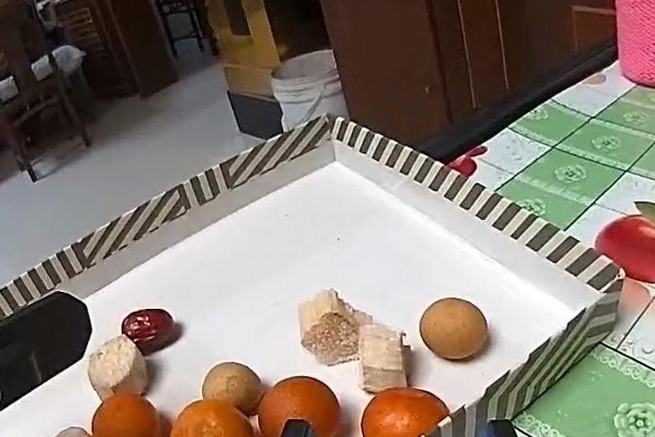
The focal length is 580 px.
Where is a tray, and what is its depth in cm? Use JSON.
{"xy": [328, 204], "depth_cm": 34.7}
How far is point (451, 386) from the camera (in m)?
0.235
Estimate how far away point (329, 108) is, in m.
1.853
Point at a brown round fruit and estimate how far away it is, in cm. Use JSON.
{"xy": [302, 398], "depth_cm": 20.6}
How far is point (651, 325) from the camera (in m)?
0.248
